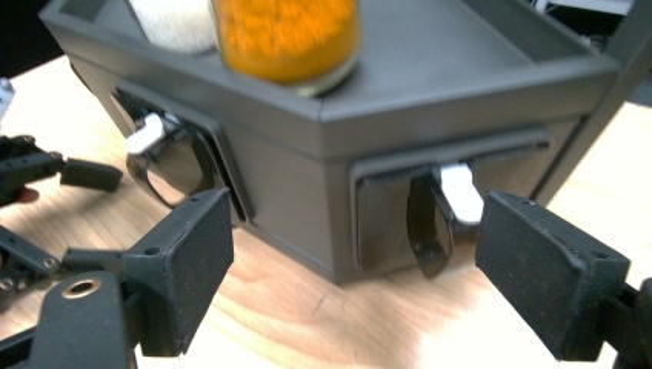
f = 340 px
Where in the image can you see the orange jar? Write None for anything that's not in the picture.

285,39

